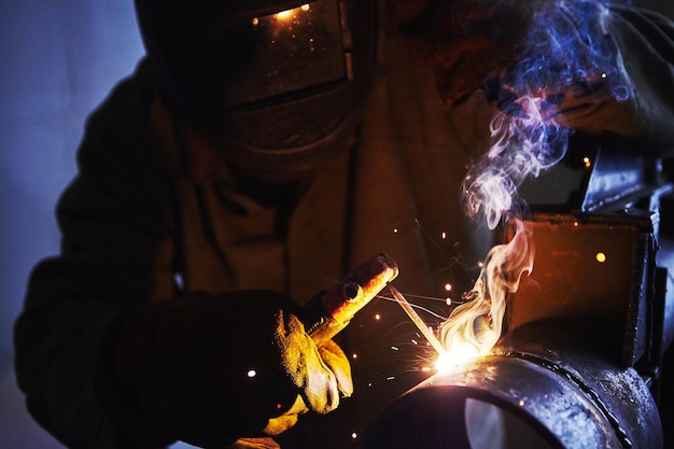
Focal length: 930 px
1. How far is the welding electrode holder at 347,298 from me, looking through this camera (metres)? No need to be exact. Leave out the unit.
1.02
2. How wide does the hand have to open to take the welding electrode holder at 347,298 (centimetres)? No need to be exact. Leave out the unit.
4
